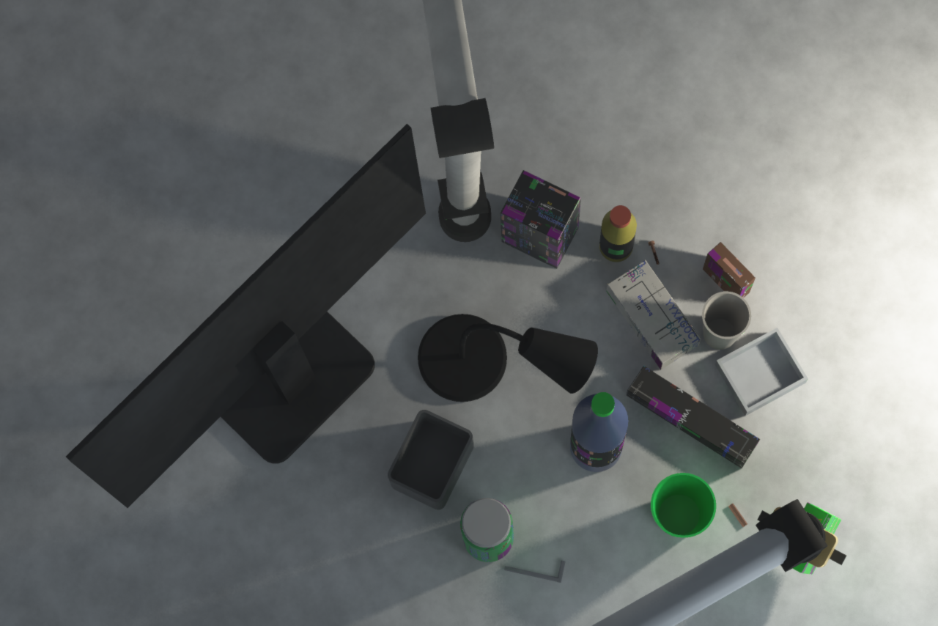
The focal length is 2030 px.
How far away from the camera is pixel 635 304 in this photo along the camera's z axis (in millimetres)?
2954

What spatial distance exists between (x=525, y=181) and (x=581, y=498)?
463 millimetres

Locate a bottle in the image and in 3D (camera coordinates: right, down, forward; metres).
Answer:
(618, 234), at (0.213, -0.112, 2.898)

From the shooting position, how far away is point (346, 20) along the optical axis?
3124 mm

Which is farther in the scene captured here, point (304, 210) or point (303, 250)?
point (304, 210)

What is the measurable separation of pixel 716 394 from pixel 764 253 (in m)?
0.227

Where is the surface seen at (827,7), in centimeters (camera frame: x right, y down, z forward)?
(54.9, -46.7, 310.6)

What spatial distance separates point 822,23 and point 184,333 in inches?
42.29

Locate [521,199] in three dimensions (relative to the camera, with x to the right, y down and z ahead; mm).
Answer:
(74, -161, 2887)

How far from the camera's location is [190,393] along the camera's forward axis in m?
2.639

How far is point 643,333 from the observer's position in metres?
2.943

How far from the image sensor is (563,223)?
113.26 inches

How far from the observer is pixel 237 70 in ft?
10.200

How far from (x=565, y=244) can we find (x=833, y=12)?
56.6 cm

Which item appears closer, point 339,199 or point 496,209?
point 339,199

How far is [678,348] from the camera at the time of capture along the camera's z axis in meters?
2.936

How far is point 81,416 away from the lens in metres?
2.980
